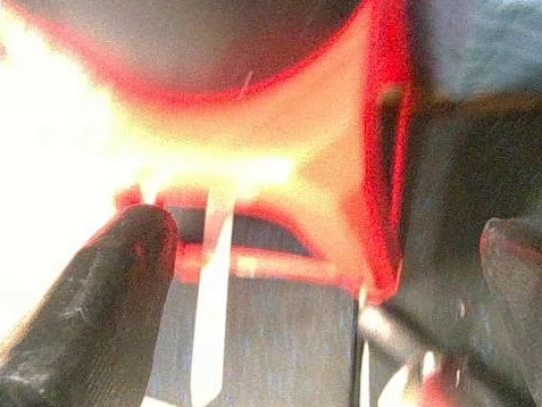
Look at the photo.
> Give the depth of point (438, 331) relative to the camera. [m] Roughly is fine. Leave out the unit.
0.67
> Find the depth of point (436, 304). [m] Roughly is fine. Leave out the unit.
0.67
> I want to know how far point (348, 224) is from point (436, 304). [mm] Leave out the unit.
386
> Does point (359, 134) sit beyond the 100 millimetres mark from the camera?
Yes.
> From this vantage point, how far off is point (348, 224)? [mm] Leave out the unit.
359
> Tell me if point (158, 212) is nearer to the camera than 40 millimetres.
No.
